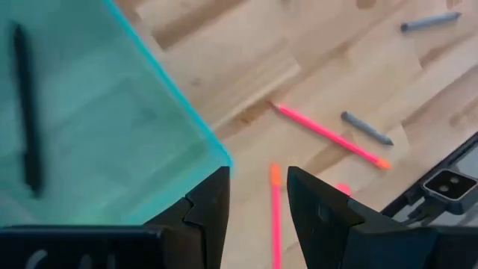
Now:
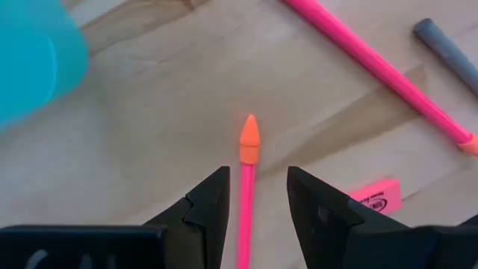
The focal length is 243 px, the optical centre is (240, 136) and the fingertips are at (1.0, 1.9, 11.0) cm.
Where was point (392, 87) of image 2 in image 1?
[335, 141]
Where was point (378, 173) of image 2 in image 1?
[337, 182]
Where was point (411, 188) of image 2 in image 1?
[356, 188]
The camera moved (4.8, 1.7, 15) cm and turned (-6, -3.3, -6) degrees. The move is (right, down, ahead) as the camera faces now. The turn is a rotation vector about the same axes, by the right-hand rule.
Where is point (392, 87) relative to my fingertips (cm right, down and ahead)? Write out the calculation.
Same point in image 1: (335, 141)
Lens distortion: small
Corrected for the turn = (335, 141) rotated by (6, 3.3, 6) degrees = (352, 126)
Disparity in x = 352 - 392 = -40 px
Pixels from centre = 352 - 240 = 112 px
Depth = (focal length × move right - pixels from centre × move ahead) / disparity = (243 × 4.8 - 112 × 15) / (-40) = (1166.4 - 1680) / (-40) = -513.6 / (-40) = 12.8 cm
Right of the camera = (x - centre x) × depth / focal length = (392 - 240) × 12.8 / 243 = 8.0 cm
Down from the camera = (y - centre y) × depth / focal length = (87 - 136) × 12.8 / 243 = -2.6 cm
Offset = (right, down, depth) - fingertips = (8.0, -2.6, 12.8) - (1.0, 1.9, 11.0) = (7.0, -4.5, 1.8) cm
Between the fingers? no
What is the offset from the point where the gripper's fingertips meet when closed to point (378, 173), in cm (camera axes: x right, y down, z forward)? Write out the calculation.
Same point in image 1: (337, 182)
Lens distortion: small
Corrected for the turn = (337, 182) rotated by (6, 3.3, 6) degrees = (348, 168)
Disparity in x = 348 - 378 = -30 px
Pixels from centre = 348 - 240 = 108 px
Depth = (focal length × move right - pixels from centre × move ahead) / disparity = (243 × 4.8 - 108 × 15) / (-30) = (1166.4 - 1620) / (-30) = -453.6 / (-30) = 15.1 cm
Right of the camera = (x - centre x) × depth / focal length = (378 - 240) × 15.1 / 243 = 8.6 cm
Down from the camera = (y - centre y) × depth / focal length = (173 - 136) × 15.1 / 243 = 2.3 cm
Offset = (right, down, depth) - fingertips = (8.6, 2.3, 15.1) - (1.0, 1.9, 11.0) = (7.6, 0.4, 4.1) cm
Between the fingers? no
